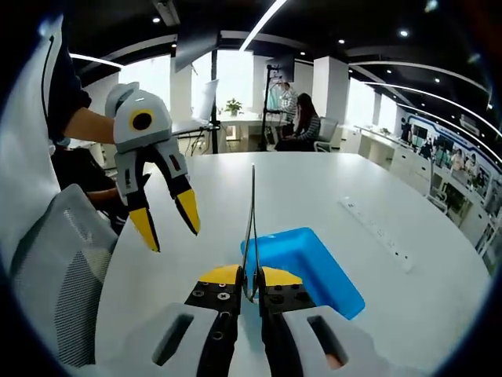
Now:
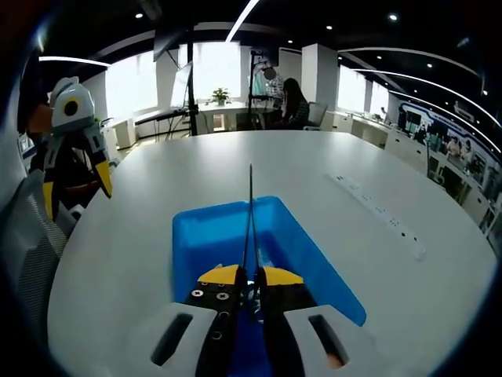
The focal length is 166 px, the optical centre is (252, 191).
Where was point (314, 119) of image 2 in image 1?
[325, 134]
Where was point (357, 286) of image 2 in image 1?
[360, 289]
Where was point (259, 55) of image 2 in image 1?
[274, 69]
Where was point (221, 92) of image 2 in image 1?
[235, 102]
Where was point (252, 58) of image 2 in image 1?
[268, 72]
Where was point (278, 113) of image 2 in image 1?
[290, 127]
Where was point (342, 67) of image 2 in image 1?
[352, 80]
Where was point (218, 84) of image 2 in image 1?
[232, 95]
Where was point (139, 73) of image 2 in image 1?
[152, 77]
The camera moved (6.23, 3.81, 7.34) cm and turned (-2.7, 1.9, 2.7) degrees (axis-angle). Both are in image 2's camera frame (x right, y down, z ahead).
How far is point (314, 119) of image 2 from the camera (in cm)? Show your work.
Same point in image 1: (325, 134)
Lens distortion: too large to triangulate
Estimated depth ≈ 194.5 cm
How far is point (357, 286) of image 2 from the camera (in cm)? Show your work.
Same point in image 1: (360, 289)
Lens distortion: too large to triangulate
Estimated depth ≈ 13.8 cm
